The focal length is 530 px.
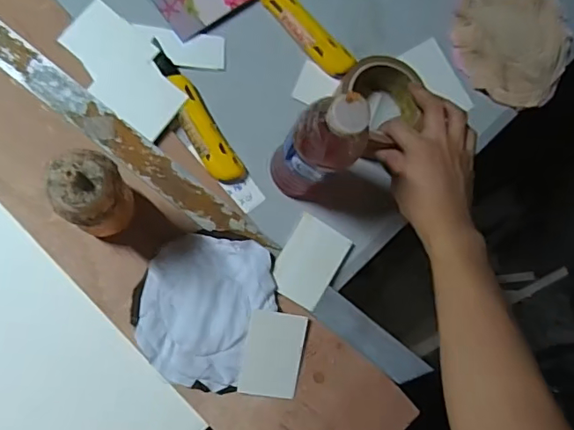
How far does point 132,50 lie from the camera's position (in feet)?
1.88

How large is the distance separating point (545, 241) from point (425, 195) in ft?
4.23

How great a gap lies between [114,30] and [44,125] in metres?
0.12

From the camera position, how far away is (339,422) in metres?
0.58

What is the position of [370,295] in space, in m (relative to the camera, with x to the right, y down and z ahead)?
(0.211, 0.208, 1.368)

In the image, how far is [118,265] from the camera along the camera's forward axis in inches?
21.45

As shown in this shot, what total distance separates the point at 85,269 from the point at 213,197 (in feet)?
0.50

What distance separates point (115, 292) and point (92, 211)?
0.508 ft

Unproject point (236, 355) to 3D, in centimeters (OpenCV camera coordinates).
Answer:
(-5.4, 14.8, 55.0)

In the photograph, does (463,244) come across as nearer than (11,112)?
Yes

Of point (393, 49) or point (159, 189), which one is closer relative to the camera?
point (159, 189)

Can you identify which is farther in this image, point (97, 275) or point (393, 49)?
point (393, 49)

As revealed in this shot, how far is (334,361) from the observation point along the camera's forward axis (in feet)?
1.91

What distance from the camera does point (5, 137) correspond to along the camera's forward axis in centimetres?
54.2

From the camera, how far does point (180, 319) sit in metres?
0.54

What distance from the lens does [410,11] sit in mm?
666

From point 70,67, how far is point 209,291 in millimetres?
274

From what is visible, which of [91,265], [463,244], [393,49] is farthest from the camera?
[393,49]

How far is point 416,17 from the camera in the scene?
666 mm

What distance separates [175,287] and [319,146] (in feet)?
0.71

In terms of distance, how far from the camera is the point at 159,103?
0.57 m

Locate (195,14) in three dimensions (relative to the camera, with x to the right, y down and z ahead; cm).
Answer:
(-10.2, -22.0, 60.5)

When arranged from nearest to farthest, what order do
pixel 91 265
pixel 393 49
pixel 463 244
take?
pixel 463 244, pixel 91 265, pixel 393 49
